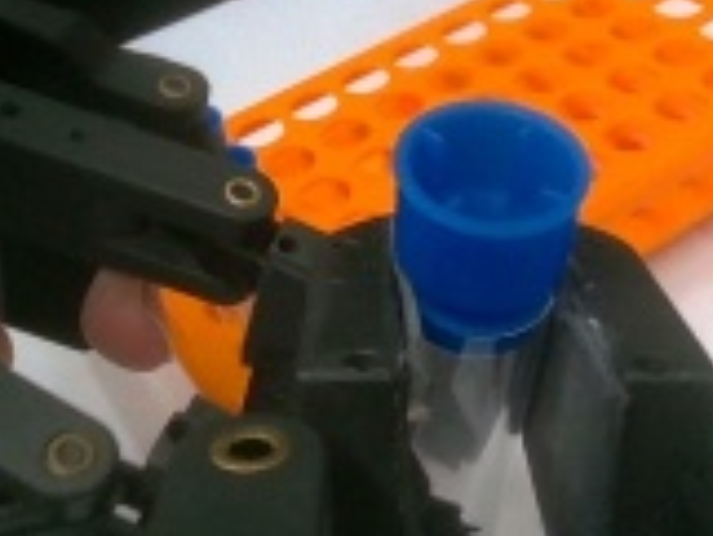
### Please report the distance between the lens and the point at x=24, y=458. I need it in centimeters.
Approx. 10.8 centimetres

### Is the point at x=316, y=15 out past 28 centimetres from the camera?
Yes

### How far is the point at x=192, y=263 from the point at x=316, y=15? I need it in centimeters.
Approx. 36.4 centimetres

